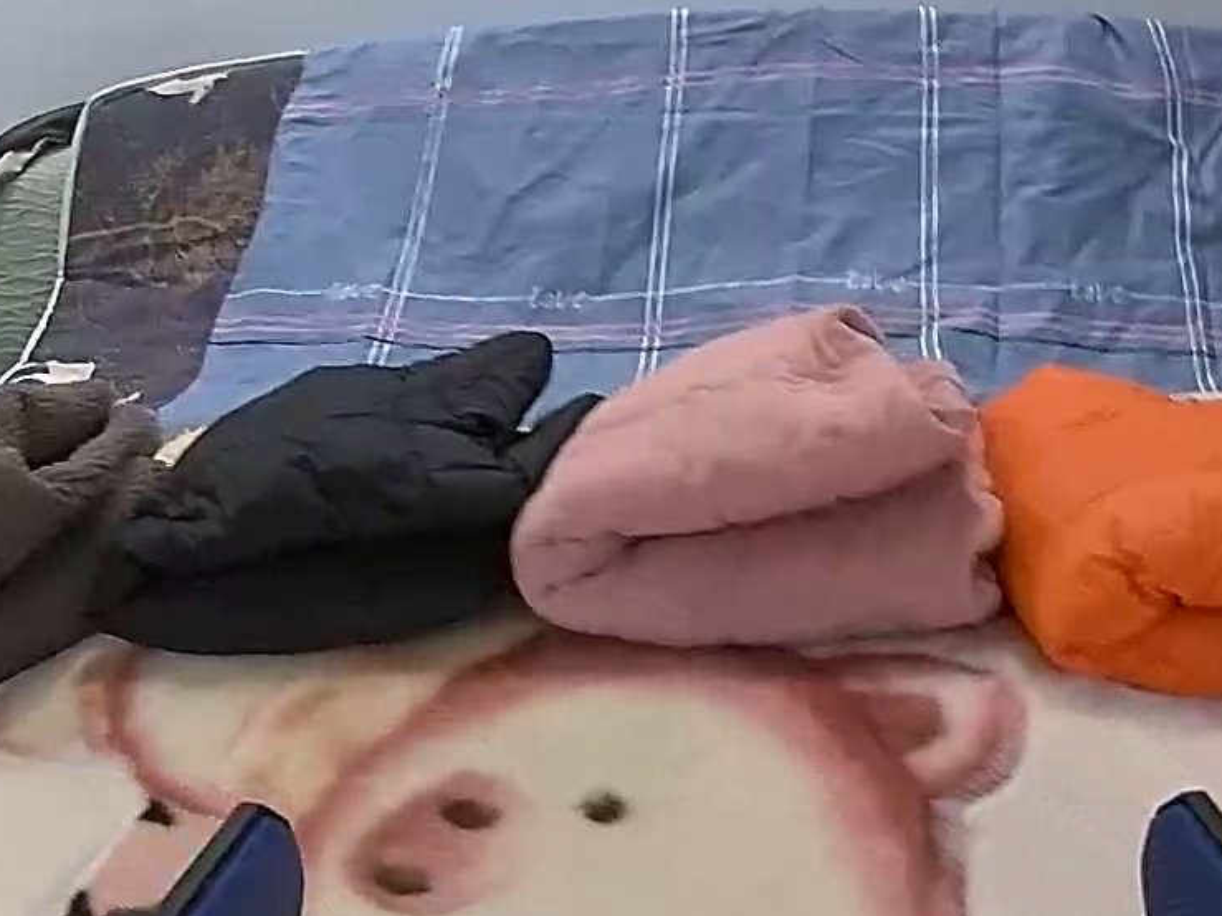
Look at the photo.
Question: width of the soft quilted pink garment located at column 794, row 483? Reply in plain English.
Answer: The real-world width of the soft quilted pink garment located at column 794, row 483 is close to 228 mm.

